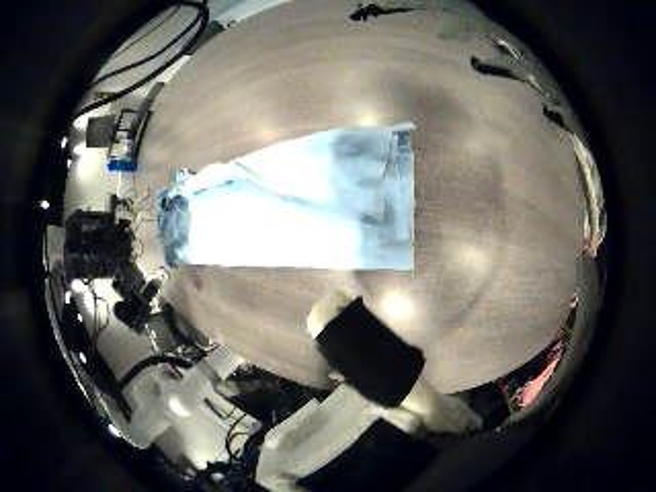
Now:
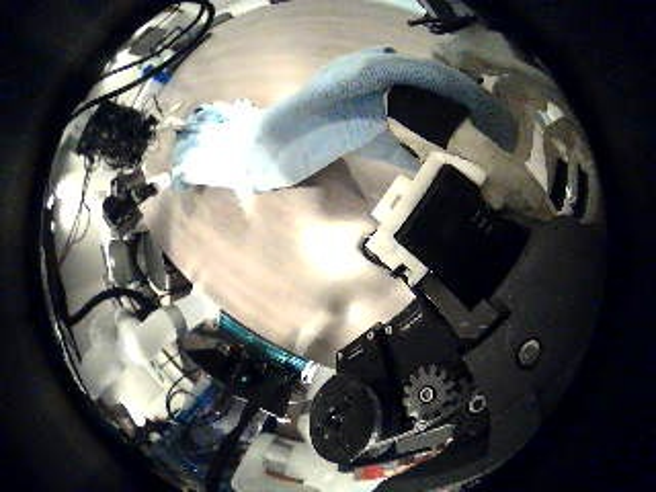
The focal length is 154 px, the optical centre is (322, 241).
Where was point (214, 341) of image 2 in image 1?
[257, 382]
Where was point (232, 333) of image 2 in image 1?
[266, 373]
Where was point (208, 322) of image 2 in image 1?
[242, 368]
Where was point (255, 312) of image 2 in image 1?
[264, 356]
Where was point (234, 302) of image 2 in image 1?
[245, 350]
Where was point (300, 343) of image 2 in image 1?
[312, 377]
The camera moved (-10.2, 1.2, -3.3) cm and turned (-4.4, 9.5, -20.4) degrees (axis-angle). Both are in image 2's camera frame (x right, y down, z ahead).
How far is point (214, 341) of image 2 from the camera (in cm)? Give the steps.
In image 1: (257, 382)
Lens distortion: too large to triangulate
Depth by eye ≈ 46.8 cm
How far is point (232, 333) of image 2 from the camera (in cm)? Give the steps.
In image 1: (266, 373)
Lens distortion: too large to triangulate
Depth by eye ≈ 43.1 cm
